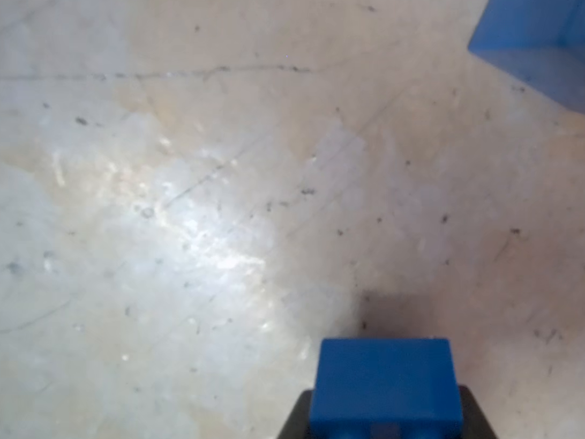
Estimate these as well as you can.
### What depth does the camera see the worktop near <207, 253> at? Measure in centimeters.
10.1 centimeters.

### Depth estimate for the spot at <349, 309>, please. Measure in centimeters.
10.3 centimeters.

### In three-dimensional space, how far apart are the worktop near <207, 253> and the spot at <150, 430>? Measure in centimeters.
6.1 centimeters.

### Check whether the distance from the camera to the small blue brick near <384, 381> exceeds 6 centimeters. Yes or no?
Yes.

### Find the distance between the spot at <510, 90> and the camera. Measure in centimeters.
7.6 centimeters.

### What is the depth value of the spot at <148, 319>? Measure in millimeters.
111 millimeters.

